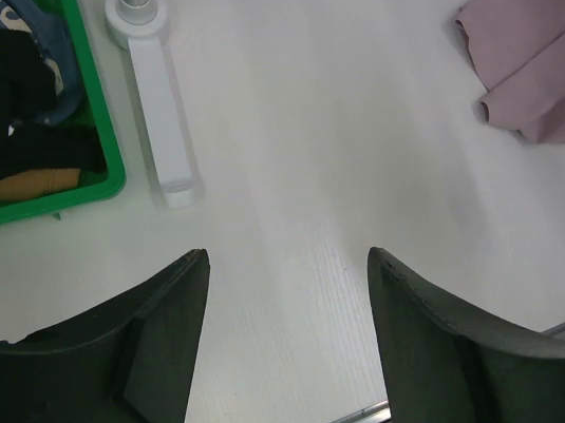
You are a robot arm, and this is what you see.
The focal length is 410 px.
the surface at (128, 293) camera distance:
10.2cm
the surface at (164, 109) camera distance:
37.0cm
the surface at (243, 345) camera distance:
36.6cm
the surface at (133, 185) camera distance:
37.0cm
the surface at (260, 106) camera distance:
41.1cm
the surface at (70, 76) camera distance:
32.2cm
